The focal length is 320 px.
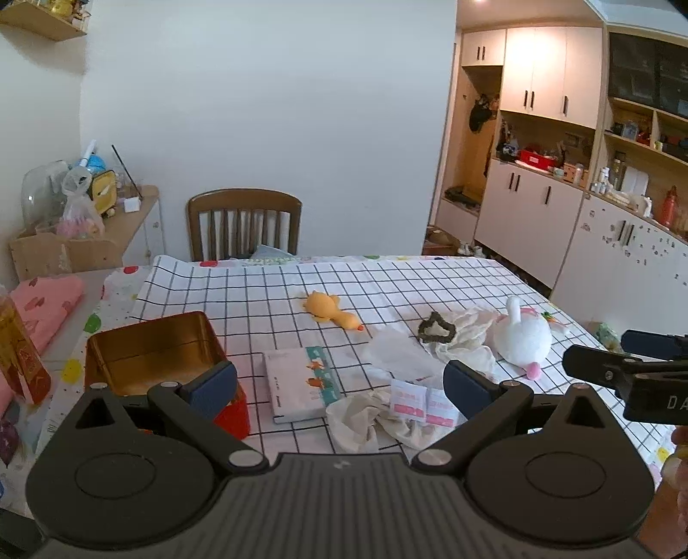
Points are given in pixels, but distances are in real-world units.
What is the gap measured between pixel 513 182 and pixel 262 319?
2.566 meters

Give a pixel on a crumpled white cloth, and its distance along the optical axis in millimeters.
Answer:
(467,333), 495 millimeters

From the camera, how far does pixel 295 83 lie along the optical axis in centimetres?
109.9

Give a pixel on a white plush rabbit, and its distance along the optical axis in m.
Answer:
(523,336), 0.452 m

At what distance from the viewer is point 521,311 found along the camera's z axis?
0.474m

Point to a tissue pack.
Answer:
(301,383)

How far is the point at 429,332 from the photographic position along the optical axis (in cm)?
52.3

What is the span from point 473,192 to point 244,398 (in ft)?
10.697

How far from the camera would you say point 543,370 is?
47.3cm

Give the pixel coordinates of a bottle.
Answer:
(19, 357)

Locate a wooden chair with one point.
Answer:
[244, 224]

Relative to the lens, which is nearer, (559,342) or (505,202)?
(559,342)

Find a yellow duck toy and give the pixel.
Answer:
(330, 311)

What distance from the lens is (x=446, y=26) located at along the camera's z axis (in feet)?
3.679

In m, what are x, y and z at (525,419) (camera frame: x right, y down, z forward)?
(0.054, 0.039, 0.077)

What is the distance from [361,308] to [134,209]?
2.788 ft

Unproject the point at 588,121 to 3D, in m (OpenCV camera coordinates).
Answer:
(1.743, -1.163, 1.530)

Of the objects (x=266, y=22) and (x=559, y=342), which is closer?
(x=559, y=342)

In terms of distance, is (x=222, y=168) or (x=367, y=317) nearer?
(x=367, y=317)

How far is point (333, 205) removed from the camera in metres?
1.428

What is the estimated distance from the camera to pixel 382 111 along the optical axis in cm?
127.7

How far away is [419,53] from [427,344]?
1370mm

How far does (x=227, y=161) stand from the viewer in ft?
3.839
